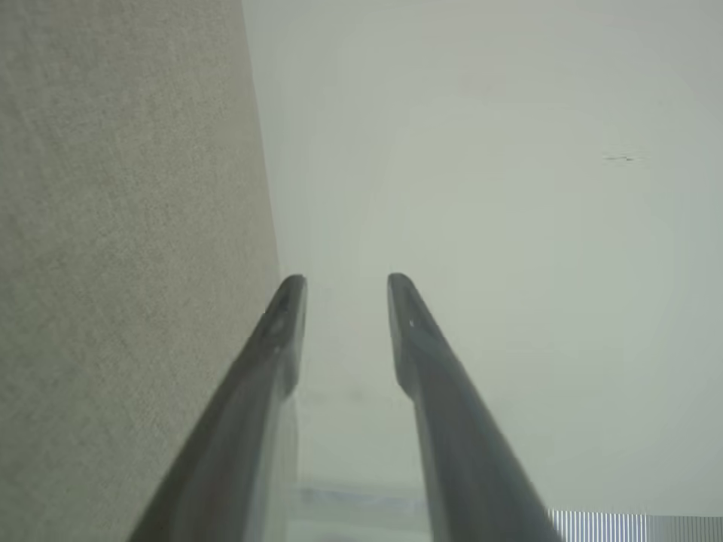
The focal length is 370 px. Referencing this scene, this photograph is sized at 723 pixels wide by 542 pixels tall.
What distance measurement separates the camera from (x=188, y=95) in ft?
0.712

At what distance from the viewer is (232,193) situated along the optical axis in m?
0.290

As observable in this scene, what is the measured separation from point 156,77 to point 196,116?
4.5 cm

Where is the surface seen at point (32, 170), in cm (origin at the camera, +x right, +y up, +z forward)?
(-11.6, 3.5, 12.3)

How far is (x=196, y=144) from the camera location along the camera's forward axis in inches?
9.07

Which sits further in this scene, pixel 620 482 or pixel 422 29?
pixel 620 482

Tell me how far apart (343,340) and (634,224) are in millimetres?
610

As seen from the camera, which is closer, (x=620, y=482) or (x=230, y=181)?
(x=230, y=181)

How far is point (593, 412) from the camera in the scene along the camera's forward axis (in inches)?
36.02

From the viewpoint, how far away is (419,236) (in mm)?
671

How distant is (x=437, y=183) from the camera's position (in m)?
0.611

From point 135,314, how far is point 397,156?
1.593 feet

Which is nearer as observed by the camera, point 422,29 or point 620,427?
point 422,29

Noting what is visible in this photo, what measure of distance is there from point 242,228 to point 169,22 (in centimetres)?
15.9

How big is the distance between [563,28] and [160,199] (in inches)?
21.97

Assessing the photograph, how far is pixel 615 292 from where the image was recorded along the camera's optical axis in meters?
0.724

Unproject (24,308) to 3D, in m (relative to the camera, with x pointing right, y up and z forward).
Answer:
(-0.120, -0.013, 0.125)

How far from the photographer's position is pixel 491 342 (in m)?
0.819

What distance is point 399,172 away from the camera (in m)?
0.602

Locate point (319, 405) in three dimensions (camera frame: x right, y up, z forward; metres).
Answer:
(-0.112, -0.354, 0.975)

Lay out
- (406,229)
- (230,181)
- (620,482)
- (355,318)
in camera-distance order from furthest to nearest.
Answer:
(620,482) → (355,318) → (406,229) → (230,181)

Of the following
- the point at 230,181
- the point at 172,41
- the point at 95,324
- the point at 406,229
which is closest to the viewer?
the point at 95,324

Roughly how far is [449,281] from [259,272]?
45.7cm
